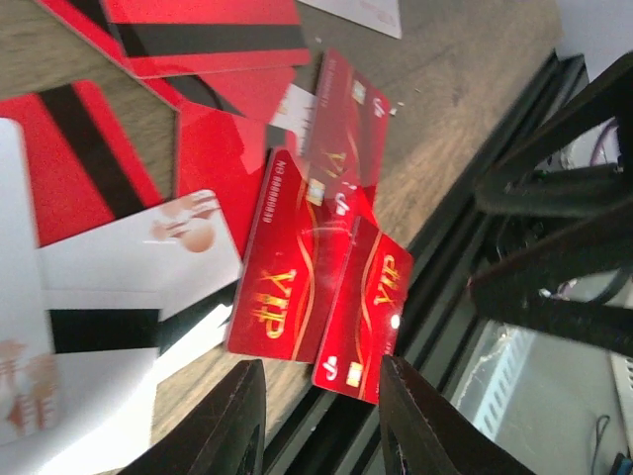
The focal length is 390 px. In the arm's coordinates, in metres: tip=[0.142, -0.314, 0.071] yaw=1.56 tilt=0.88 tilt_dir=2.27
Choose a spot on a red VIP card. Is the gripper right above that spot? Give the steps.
Red VIP card: pixel (363, 324)
Going straight down, the gripper lands at: (207, 349)
Error right in the image ~ 0.085 m
Error up in the image ~ 0.002 m
Image right, in the arm's axes = (cos(yaw), sin(yaw)) = (cos(1.56), sin(1.56)) = (0.011, 1.000)
Image up, in the arm's axes = (-sin(yaw), cos(yaw)) = (-1.000, 0.011)
Move = error right * image right + error up * image up = 0.085 * (0.011, 1.000) + 0.002 * (-1.000, 0.011) = (-0.001, 0.085) m
Target = tip + move = (0.142, -0.314) + (-0.001, 0.085) = (0.141, -0.229) m
Length of the move = sqrt((-0.001)**2 + 0.085**2) = 0.085 m
Lined up (within 0.02 m)? 0.085 >= 0.02, so no
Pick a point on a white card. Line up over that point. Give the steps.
White card: pixel (30, 378)
Going straight down, the gripper lands at: (207, 349)
Error right in the image ~ -0.052 m
Error up in the image ~ -0.002 m
Image right, in the arm's axes = (cos(yaw), sin(yaw)) = (cos(1.56), sin(1.56)) = (0.011, 1.000)
Image up, in the arm's axes = (-sin(yaw), cos(yaw)) = (-1.000, 0.011)
Move = error right * image right + error up * image up = -0.052 * (0.011, 1.000) + (-0.002) * (-1.000, 0.011) = (0.001, -0.052) m
Target = tip + move = (0.142, -0.314) + (0.001, -0.052) = (0.143, -0.366) m
Length of the move = sqrt(0.001**2 + (-0.052)**2) = 0.052 m
Lined up to begin with (within 0.02 m)? 0.052 >= 0.02, so no
